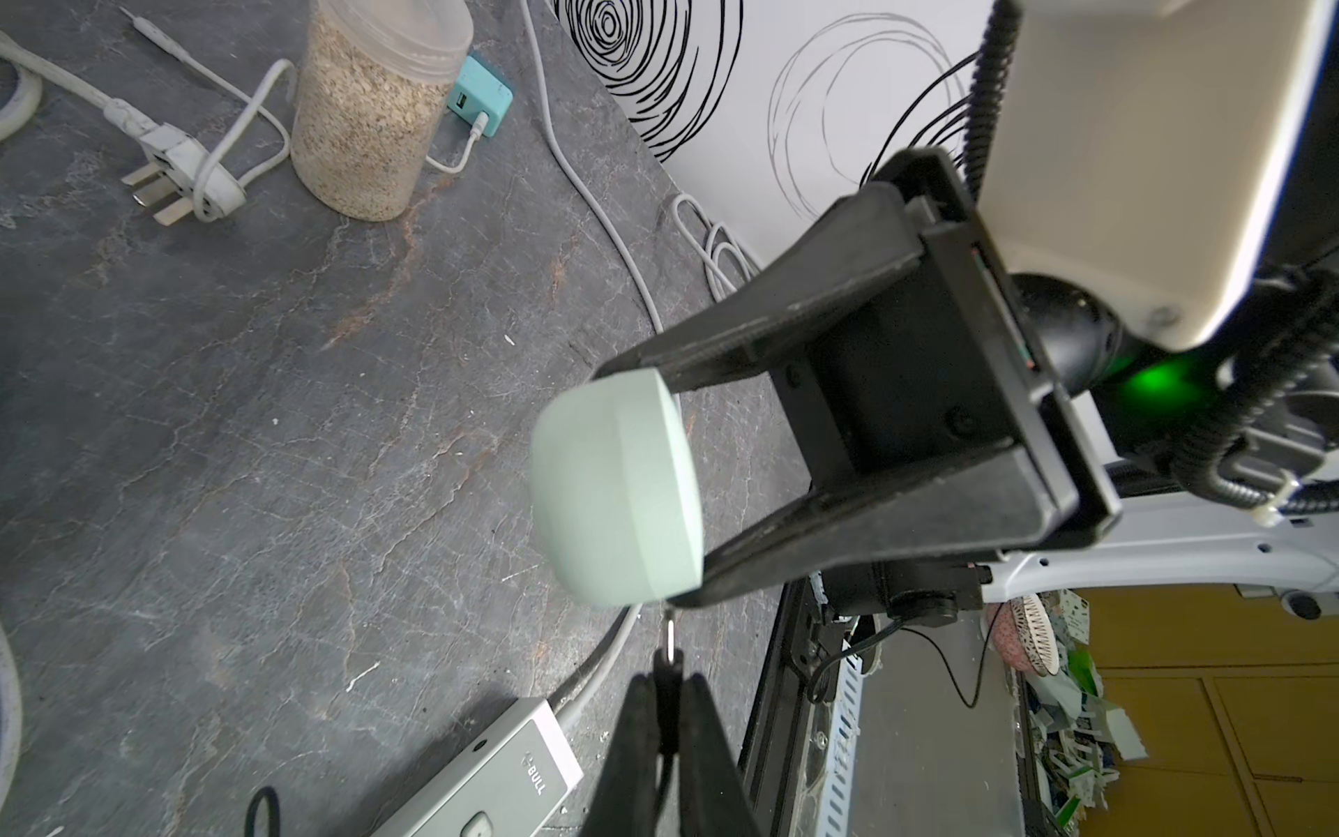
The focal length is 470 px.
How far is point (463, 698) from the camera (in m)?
0.24
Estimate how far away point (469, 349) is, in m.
0.31
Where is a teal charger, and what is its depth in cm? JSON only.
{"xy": [481, 94], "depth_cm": 36.6}
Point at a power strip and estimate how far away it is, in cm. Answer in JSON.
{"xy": [495, 794], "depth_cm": 21.3}
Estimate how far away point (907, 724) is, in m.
0.50
